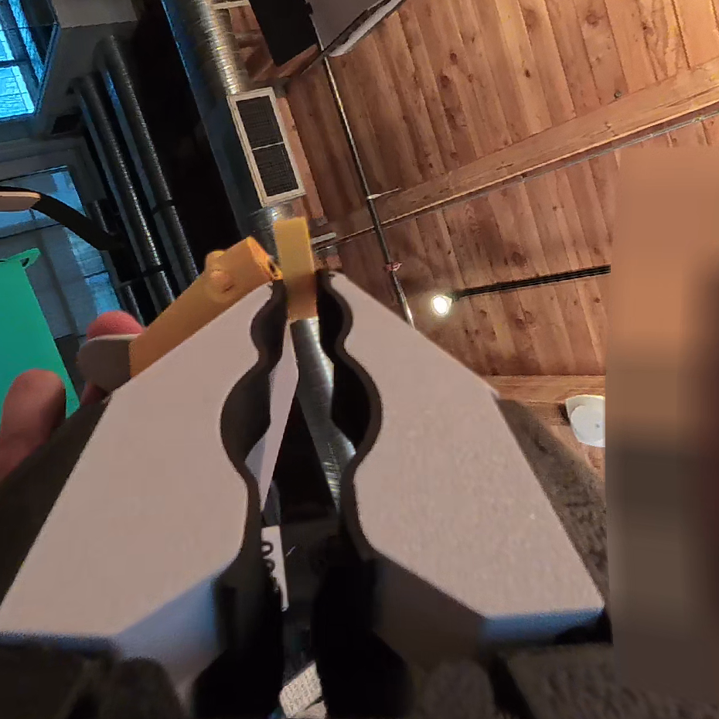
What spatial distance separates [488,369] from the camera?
403.3cm

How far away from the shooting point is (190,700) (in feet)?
0.249

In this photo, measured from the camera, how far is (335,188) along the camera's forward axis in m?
4.558

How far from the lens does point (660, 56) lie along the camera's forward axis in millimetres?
2602

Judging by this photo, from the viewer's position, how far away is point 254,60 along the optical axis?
430.7 cm

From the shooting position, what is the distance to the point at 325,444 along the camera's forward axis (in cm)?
454.7

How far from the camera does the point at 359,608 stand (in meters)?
0.081

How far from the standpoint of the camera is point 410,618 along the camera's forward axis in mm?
71

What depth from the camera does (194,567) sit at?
7.0 centimetres

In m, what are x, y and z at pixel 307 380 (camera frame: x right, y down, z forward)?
(-0.389, 0.147, 4.296)
